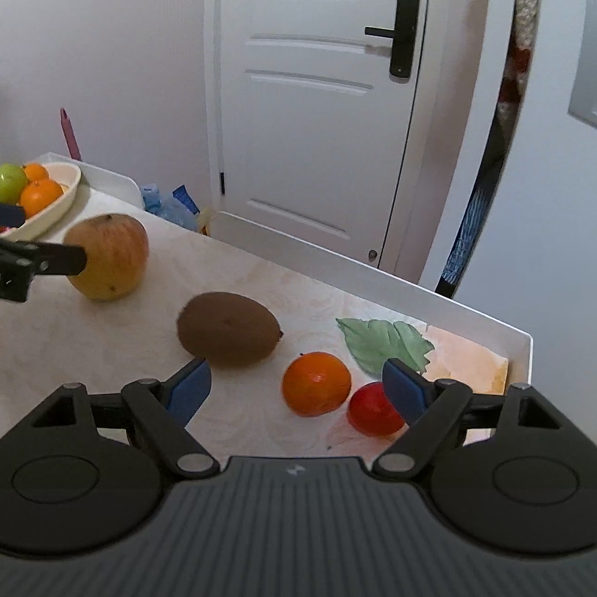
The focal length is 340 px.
With a horizontal ruler's zero at the left edge of the photo, which has the larger reading, the apple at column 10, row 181 or the small orange at column 316, row 382? -> the small orange
Of the two upright gridlines in a rule-of-thirds overlay, which one, right or left, is closer to the apple? -> left
First claim: the apple is closer to the camera than the small orange at column 316, row 382. Second claim: the small orange at column 316, row 382 is closer to the camera than the apple. Which should be accepted, the first claim or the second claim? -> the second claim
Seen from the camera, in which direction would pushing the printed green leaf sideways first bring it nearer to the brown kiwi: right or left? -> left
Trading the positions of the printed green leaf and the brown kiwi, which of them, the printed green leaf or the brown kiwi, moves to the left? -> the printed green leaf
